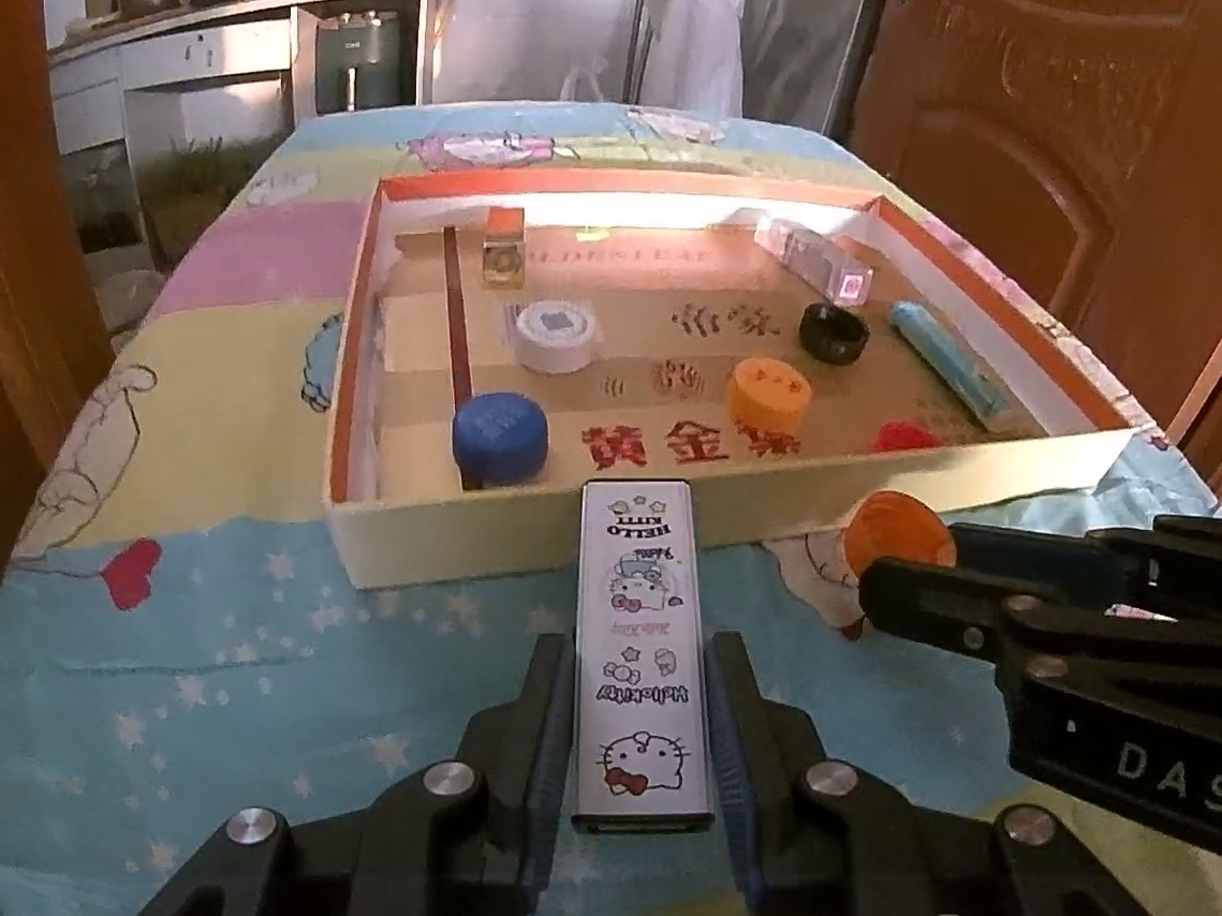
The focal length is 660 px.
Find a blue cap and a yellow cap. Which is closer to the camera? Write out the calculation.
Blue cap: at (498, 427), depth ≈ 19.4 cm
Yellow cap: at (766, 394), depth ≈ 22.8 cm
Comparison: 19.4 < 22.8
Closer to the camera: blue cap
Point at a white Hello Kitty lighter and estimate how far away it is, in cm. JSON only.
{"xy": [641, 752], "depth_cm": 11.2}
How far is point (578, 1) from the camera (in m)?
1.625
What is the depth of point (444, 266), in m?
0.278
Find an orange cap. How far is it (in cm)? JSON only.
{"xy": [892, 525], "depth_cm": 16.7}
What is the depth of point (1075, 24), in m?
0.509
